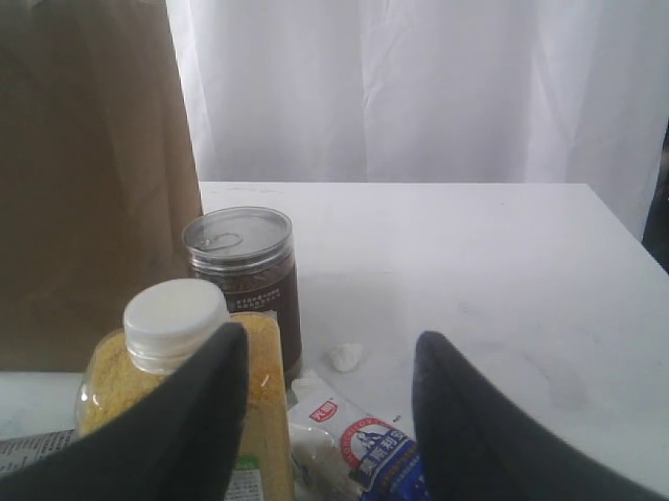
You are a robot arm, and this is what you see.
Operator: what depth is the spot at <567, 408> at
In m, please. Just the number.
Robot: 0.348
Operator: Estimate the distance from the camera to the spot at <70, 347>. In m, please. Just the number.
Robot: 0.407
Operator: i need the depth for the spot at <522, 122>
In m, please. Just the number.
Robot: 0.714
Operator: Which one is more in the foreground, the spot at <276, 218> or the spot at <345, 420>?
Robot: spot at <345, 420>
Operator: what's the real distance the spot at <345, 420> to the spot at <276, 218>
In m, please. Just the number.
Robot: 0.143
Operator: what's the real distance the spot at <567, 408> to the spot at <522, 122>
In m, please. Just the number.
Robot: 0.464
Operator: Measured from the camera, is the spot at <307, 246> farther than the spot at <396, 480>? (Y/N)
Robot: Y.
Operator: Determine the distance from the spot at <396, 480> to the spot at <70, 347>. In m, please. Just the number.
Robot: 0.283
